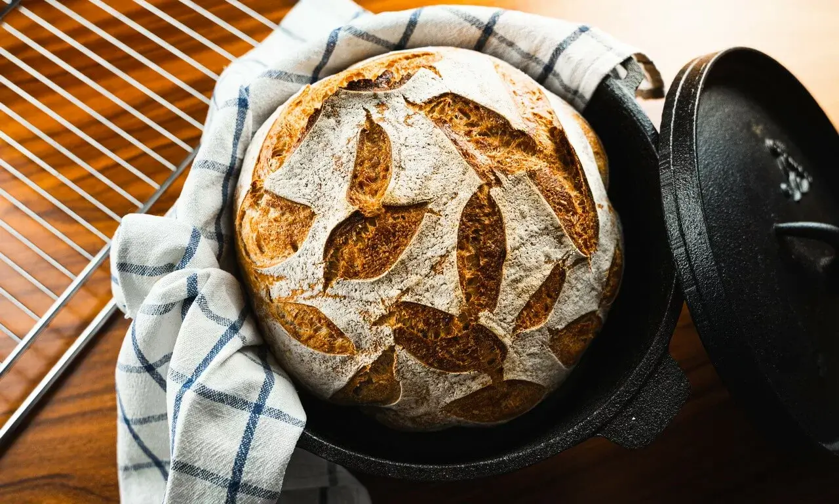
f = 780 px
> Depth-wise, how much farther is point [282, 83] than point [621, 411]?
approximately 7.7 cm
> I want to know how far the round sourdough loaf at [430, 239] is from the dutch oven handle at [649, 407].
approximately 15.6 cm
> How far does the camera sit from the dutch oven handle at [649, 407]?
approximately 44.4 cm
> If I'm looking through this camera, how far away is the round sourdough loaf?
approximately 44.7 cm
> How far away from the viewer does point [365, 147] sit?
approximately 46.1 cm
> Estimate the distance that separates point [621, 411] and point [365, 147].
approximately 21.1 cm
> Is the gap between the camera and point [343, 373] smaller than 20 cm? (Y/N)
N
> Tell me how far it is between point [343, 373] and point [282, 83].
approximately 19.8 cm
